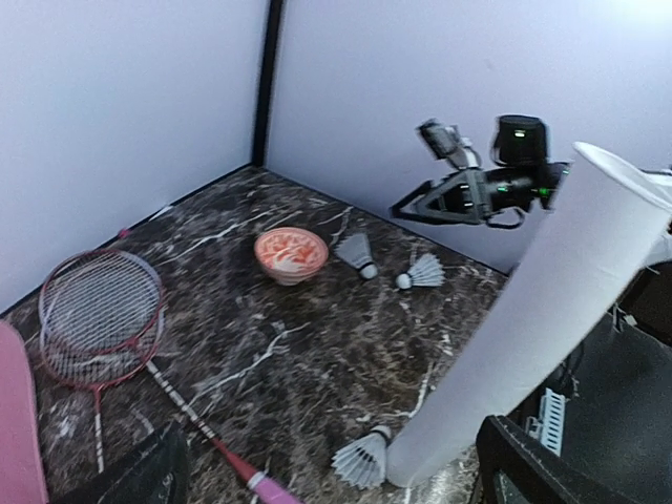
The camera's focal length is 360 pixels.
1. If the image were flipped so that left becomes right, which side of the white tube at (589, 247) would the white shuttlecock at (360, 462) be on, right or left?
Right
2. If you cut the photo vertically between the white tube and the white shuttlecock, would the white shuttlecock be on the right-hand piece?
No
